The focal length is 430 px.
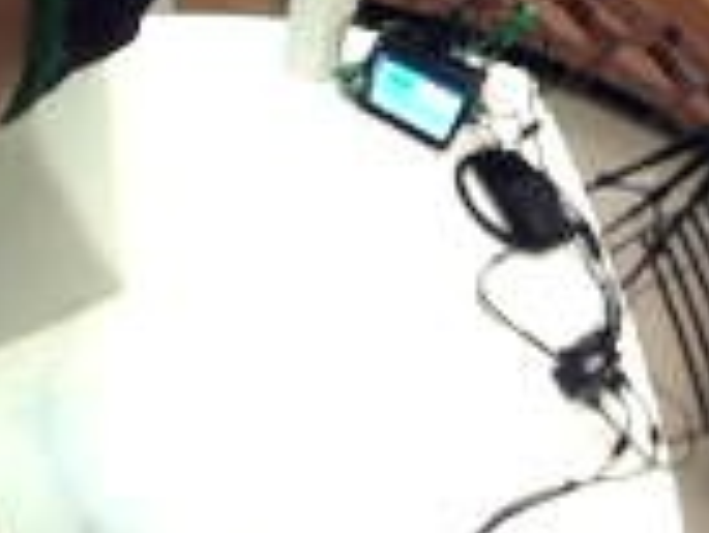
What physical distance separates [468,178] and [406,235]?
0.133 metres

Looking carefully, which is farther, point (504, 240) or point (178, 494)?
point (504, 240)

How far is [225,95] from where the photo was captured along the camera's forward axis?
0.486 metres

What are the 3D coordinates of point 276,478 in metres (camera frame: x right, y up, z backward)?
(-0.063, -0.158, -0.293)

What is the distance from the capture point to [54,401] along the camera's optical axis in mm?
291

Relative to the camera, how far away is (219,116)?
18.35 inches

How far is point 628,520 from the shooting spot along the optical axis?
31.6 cm

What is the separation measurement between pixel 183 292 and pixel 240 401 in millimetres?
107

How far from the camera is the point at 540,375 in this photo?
15.22 inches

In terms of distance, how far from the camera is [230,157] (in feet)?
1.440

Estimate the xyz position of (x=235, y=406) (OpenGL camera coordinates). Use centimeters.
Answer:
(-9.6, -10.8, -31.6)

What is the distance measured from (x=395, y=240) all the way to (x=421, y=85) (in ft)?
0.602

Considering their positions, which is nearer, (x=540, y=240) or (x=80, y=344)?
(x=80, y=344)

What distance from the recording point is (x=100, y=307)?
1.104 ft

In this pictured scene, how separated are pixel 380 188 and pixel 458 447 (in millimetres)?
279

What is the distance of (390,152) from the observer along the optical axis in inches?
19.48

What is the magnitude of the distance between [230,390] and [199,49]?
469mm

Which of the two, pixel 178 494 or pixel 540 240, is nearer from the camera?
pixel 178 494

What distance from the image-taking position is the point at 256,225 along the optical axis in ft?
1.327

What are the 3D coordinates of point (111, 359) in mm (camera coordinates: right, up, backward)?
(-203, -72, -311)

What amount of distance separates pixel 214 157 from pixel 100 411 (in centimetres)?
27.5
